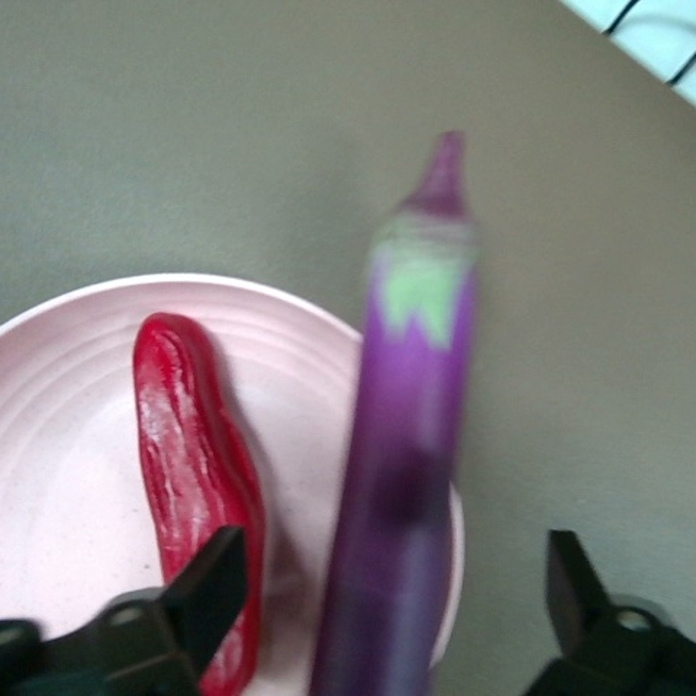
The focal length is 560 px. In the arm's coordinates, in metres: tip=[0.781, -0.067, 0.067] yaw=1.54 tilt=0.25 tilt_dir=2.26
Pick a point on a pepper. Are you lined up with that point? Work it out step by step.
Pepper: at (197, 467)
Where the gripper would land: (386, 540)
Offset right in the image ≈ -0.062 m
Offset up in the image ≈ 0.027 m
Image right, in the arm's axes = (cos(yaw), sin(yaw)) = (cos(1.54), sin(1.54)) = (0.031, 1.000)
Image up, in the arm's axes = (-sin(yaw), cos(yaw)) = (-1.000, 0.031)
Move = offset right · image right + offset up · image up = -0.062 · (0.031, 1.000) + 0.027 · (-1.000, 0.031) = (-0.029, -0.061) m
Target = tip + move = (0.781, -0.067) + (-0.029, -0.061) = (0.752, -0.128) m
Length of the move = √((-0.029)² + (-0.061)²) = 0.068 m
Lined up (within 0.02 m)? 0.068 ≥ 0.02, so no
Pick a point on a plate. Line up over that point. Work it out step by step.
Plate: at (58, 540)
Where the gripper would land: (386, 540)
Offset right in the image ≈ -0.117 m
Offset up in the image ≈ 0.000 m
Image right, in the arm's axes = (cos(yaw), sin(yaw)) = (cos(1.54), sin(1.54)) = (0.031, 1.000)
Image up, in the arm's axes = (-sin(yaw), cos(yaw)) = (-1.000, 0.031)
Move = offset right · image right + offset up · image up = -0.117 · (0.031, 1.000) + 0.000 · (-1.000, 0.031) = (-0.004, -0.117) m
Target = tip + move = (0.781, -0.067) + (-0.004, -0.117) = (0.777, -0.184) m
Length of the move = √((-0.004)² + (-0.117)²) = 0.117 m
Lined up already (within 0.02 m)? 0.117 ≥ 0.02, so no
